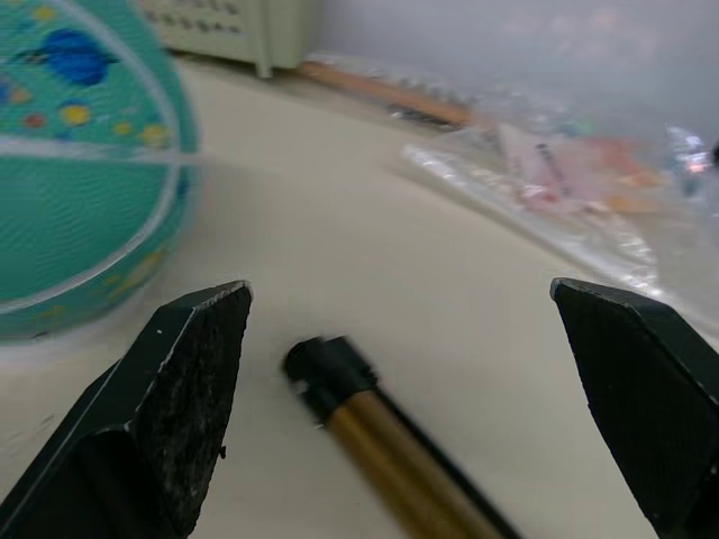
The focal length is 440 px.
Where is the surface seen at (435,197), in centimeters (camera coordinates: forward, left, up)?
(41.0, -7.2, 6.2)

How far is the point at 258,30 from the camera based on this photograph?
1.543ft

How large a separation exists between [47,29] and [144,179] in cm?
6.2

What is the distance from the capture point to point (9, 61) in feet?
0.502

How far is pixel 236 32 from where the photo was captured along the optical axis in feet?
1.548

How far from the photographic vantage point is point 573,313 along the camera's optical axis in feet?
0.304

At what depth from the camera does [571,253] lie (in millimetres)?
362

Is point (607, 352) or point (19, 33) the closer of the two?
point (607, 352)

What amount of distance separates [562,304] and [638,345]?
0.028 m

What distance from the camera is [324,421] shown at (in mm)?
211

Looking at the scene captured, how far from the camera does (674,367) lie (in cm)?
6.2

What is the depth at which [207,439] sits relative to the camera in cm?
7.4

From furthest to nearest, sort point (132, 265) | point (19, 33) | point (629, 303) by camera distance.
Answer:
1. point (132, 265)
2. point (19, 33)
3. point (629, 303)

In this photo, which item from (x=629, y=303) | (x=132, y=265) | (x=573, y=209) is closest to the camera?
(x=629, y=303)

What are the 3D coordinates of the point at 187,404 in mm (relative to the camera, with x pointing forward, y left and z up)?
(67, 27, -22)

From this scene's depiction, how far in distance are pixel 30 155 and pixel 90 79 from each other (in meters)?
0.039

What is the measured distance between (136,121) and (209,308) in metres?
0.144

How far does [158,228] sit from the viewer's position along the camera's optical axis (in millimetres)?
196

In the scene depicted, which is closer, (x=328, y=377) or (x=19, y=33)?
(x=19, y=33)

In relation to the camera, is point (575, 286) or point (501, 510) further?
point (501, 510)

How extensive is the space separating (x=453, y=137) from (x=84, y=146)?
0.382 metres

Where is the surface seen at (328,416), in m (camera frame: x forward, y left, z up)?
(0.208, 0.015, -0.073)

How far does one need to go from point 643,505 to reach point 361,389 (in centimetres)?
15.3
